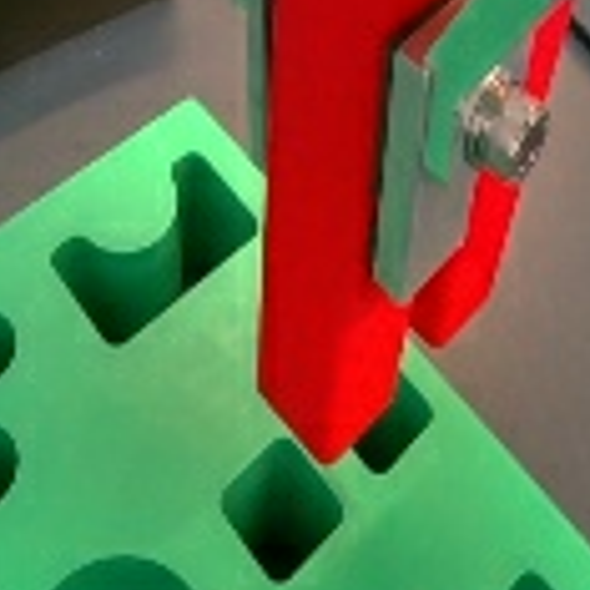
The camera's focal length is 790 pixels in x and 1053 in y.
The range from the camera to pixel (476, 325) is 32.1 centimeters.
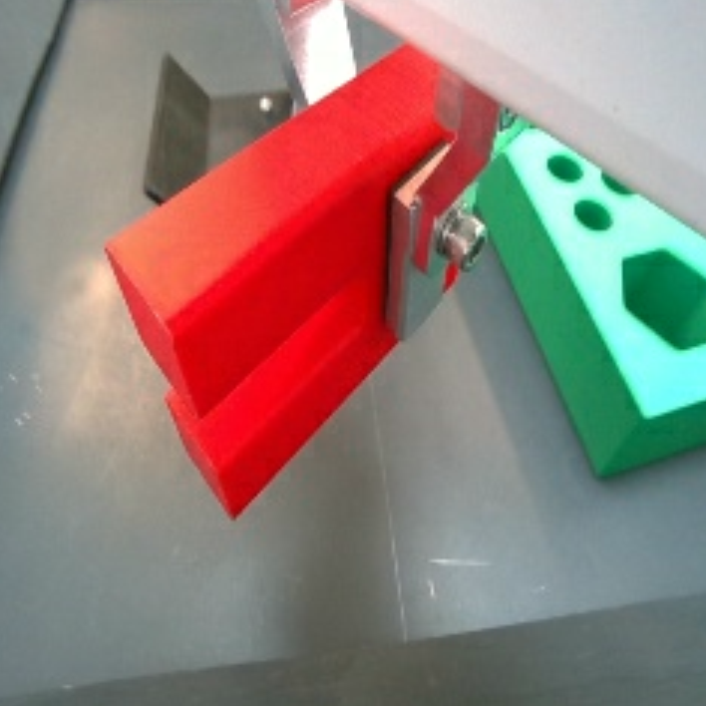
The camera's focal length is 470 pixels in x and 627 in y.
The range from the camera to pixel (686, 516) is 23.4 centimeters.
